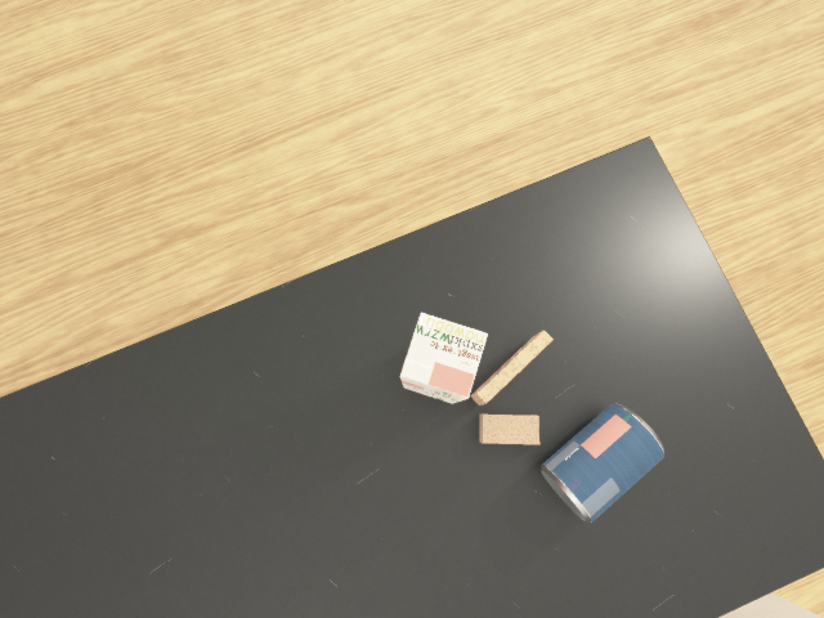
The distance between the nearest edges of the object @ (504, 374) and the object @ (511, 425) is 10 millimetres.
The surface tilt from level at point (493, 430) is 0 deg.
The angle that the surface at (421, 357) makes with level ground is 0 deg.
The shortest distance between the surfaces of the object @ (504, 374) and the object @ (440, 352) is 17 millimetres.
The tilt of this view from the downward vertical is 11 deg.
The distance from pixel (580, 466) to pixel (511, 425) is 83 millimetres.
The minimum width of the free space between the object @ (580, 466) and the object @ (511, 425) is 17 millimetres.
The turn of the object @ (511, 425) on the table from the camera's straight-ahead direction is 87 deg.
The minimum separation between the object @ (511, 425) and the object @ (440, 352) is 33 millimetres.
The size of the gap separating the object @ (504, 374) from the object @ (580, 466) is 88 millimetres.
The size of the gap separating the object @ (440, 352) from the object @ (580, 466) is 113 millimetres.
